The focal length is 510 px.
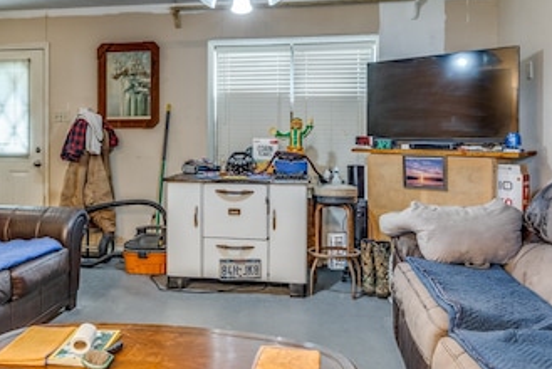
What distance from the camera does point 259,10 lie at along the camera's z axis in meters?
4.74

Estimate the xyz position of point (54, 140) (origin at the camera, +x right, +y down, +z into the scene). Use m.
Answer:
(-2.28, -0.46, 5.02)

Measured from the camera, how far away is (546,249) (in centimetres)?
269

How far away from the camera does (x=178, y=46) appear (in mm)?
4858

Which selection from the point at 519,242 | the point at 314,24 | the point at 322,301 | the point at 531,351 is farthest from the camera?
the point at 314,24

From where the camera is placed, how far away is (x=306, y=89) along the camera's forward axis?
15.9 ft

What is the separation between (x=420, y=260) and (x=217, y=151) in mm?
2590

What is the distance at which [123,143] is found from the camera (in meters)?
4.99

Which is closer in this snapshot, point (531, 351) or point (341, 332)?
point (531, 351)

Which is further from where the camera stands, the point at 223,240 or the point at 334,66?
the point at 334,66

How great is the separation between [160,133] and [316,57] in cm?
167

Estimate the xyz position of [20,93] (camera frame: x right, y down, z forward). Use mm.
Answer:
(-2668, -952, 5005)

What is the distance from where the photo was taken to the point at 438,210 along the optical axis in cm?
305

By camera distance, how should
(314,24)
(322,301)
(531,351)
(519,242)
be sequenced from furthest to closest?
(314,24) > (322,301) > (519,242) > (531,351)

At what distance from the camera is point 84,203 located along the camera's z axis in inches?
191

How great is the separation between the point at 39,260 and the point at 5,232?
1.81 feet

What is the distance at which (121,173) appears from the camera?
16.5ft

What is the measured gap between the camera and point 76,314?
336cm

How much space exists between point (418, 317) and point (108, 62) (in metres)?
3.85

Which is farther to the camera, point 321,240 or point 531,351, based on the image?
point 321,240

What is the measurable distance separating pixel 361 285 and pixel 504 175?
4.21ft

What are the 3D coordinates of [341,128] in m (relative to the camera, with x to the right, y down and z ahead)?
(0.58, -0.53, 4.84)

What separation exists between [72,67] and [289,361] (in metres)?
4.19
